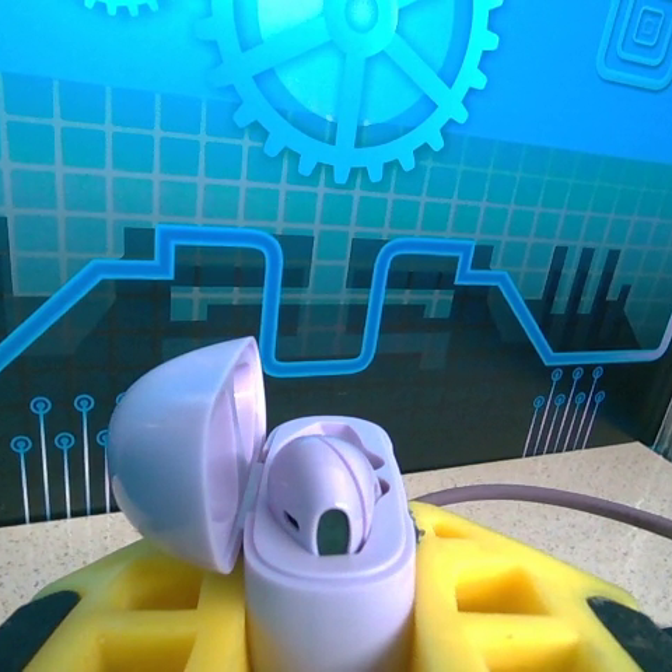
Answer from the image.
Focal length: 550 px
1. If a person looks straight into the lens, is the pale earbud at (325, 493) on their left side relative to the lid at (188, 427)?
A: no
B: yes
B: yes
2. For a person standing where the camera is and facing the same way, which hand, left or right, is farther from the lid at (188, 427)?
A: left
B: right
B: right
